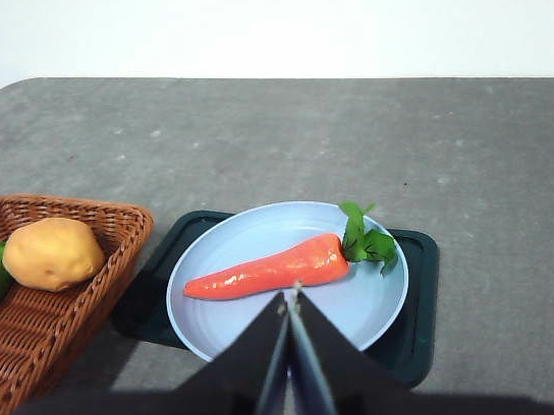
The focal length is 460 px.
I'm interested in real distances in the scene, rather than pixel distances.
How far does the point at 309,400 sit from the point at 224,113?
640mm

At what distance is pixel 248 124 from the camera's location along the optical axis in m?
0.666

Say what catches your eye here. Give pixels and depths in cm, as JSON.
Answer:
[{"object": "wicker basket", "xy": [109, 279], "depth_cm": 35.9}, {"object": "blue plate", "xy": [373, 298], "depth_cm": 37.2}]

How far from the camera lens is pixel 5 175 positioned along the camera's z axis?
642 mm

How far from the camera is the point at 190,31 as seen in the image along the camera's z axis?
78.0 centimetres

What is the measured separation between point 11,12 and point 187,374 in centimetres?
82.1

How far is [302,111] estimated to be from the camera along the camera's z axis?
0.676m

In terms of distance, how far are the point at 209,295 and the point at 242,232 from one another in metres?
0.082

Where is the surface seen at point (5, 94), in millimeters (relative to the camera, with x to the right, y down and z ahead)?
(-519, -217, 900)

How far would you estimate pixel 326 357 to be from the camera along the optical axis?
0.295 ft

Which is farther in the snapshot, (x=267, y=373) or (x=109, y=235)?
(x=109, y=235)

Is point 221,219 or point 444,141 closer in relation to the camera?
point 221,219

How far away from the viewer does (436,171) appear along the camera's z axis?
513mm

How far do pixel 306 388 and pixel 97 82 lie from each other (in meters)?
0.902

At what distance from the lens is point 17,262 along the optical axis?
39.2 cm

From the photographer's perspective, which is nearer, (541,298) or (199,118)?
(541,298)

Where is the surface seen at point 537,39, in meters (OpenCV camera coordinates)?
(0.358, -0.232, 0.629)

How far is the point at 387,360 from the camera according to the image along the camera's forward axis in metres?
0.330
